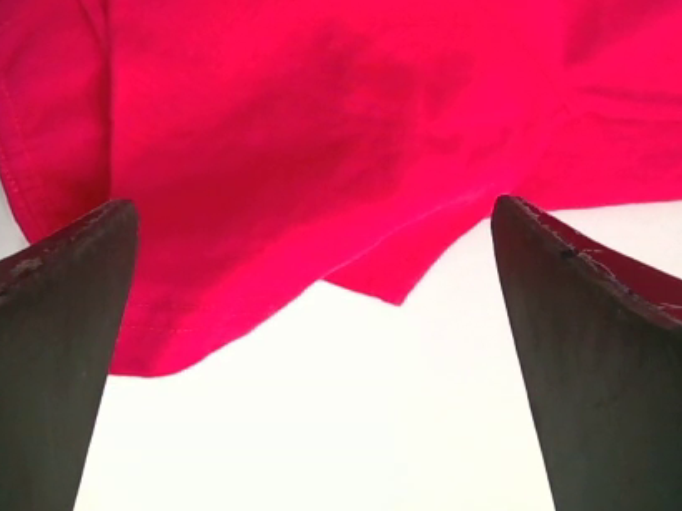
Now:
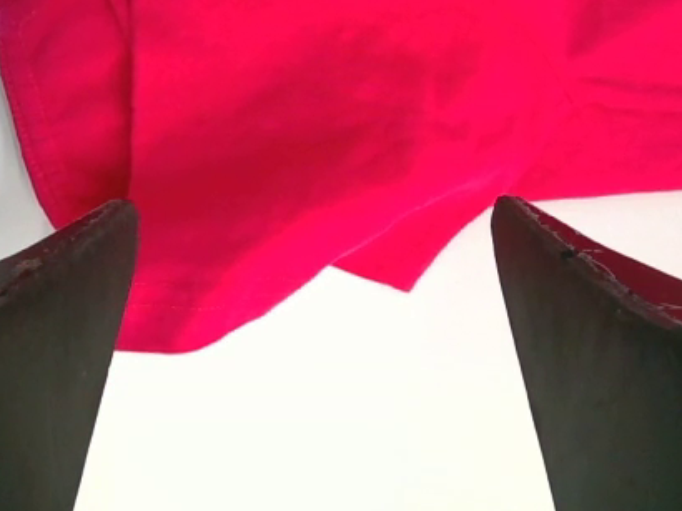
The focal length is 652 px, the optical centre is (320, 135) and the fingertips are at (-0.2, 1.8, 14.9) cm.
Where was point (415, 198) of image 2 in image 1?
[404, 214]
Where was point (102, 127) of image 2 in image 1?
[79, 140]
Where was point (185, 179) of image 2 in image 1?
[166, 195]
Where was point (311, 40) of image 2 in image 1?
[298, 51]
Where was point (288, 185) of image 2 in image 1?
[273, 201]
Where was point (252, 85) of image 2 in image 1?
[235, 97]
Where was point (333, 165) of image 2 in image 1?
[320, 180]
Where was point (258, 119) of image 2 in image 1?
[243, 131]
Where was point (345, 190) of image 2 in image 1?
[332, 206]
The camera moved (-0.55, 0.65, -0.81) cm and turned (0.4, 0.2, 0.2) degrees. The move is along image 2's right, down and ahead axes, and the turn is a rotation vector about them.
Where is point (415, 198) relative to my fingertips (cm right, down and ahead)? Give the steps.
Match in image 1: (404, 214)
Lens distortion: small
With the camera's turn undone = (404, 214) rotated by (-0.4, -0.2, -0.2) degrees = (402, 218)
Shift in y = 218 − 198 = 20 px
Pixels from centre = 218 − 135 = 83 px
Depth = (focal length × move down − pixels from centre × move ahead) ÷ shift = (652 × 0.65 − 83 × (-0.81)) ÷ 20 = (423.8 − (-67.23)) ÷ 20 = 491.03 ÷ 20 = 24.6 cm
Right of the camera = (x − centre x) × depth ÷ focal length = (415 − 320) × 24.6 ÷ 652 = 3.6 cm
Down from the camera = (y − centre y) × depth ÷ focal length = (198 − 135) × 24.6 ÷ 652 = 2.4 cm
Offset = (right, down, depth) − fingertips = (3.6, 2.4, 24.6) − (-0.2, 1.8, 14.9) = (3.8, 0.6, 9.7) cm
If I closed now, would that point be between the fingertips? no
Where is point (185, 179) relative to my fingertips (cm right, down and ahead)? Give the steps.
Match in image 1: (166, 195)
Lens distortion: small
With the camera's turn undone = (166, 195) rotated by (-0.4, -0.2, -0.2) degrees = (164, 200)
Shift in x = 164 − 185 = -21 px
Pixels from centre = 164 − 320 = -156 px
Depth = (focal length × move right − pixels from centre × move ahead) ÷ shift = (652 × (-0.55) − (-156) × (-0.81)) ÷ (-21) = (-358.6 − 126.36) ÷ (-21) = -484.96 ÷ (-21) = 23.1 cm
Right of the camera = (x − centre x) × depth ÷ focal length = (185 − 320) × 23.1 ÷ 652 = -4.8 cm
Down from the camera = (y − centre y) × depth ÷ focal length = (179 − 135) × 23.1 ÷ 652 = 1.6 cm
Offset = (right, down, depth) − fingertips = (-4.8, 1.6, 23.1) − (-0.2, 1.8, 14.9) = (-4.6, -0.2, 8.2) cm
If I closed now, would that point be between the fingertips? no
